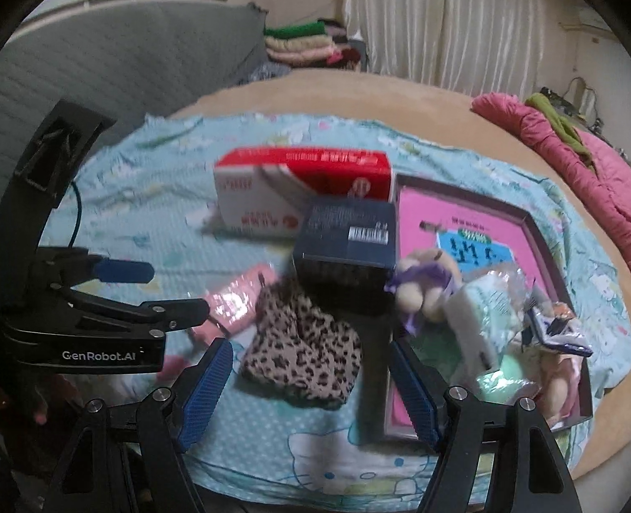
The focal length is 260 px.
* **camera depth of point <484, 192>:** 15 in
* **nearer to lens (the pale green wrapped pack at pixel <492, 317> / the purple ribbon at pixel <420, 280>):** the pale green wrapped pack
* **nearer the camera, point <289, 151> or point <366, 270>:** point <366, 270>
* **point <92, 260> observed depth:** 5 in
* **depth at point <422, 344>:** 6 in
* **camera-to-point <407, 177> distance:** 12 in
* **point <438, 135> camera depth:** 22 in
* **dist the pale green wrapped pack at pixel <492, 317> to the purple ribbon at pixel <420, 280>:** 2 in
